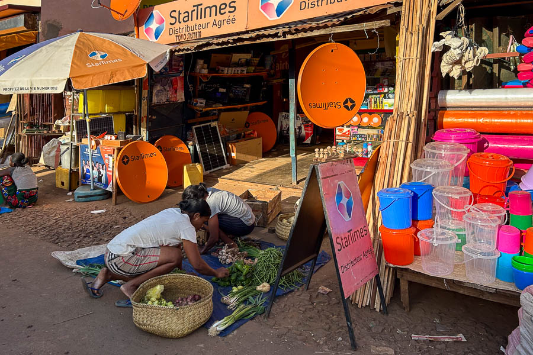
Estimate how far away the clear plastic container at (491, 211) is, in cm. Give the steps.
Endpoints: (472, 206), (505, 223)
Physical size ≈ 31.5 cm
Size in the image = √((505 - 472)² + (223 - 206)²) = 37 px
Focal length ≈ 470 px
Distance from the camera = focal length × physical size / size in the image = 470 × 31.5 / 37 = 400.1 cm
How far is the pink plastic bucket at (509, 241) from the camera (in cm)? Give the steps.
Endpoints: (508, 225), (508, 253)
Physical size ≈ 22.7 cm
Size in the image = 253 - 225 = 28 px
Distance from the camera = focal length × physical size / size in the image = 470 × 22.7 / 28 = 381.0 cm
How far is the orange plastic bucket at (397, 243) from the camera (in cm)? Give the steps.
Endpoints: (397, 229), (397, 265)
Physical size ≈ 30.9 cm
Size in the image = 265 - 229 = 36 px
Distance from the camera = focal length × physical size / size in the image = 470 × 30.9 / 36 = 403.4 cm
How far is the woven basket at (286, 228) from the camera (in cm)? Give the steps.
Endpoints: (289, 212), (280, 239)
Physical size ≈ 36.2 cm
Size in the image = √((289 - 280)² + (239 - 212)²) = 28 px
Distance from the camera = focal length × physical size / size in the image = 470 × 36.2 / 28 = 607.6 cm
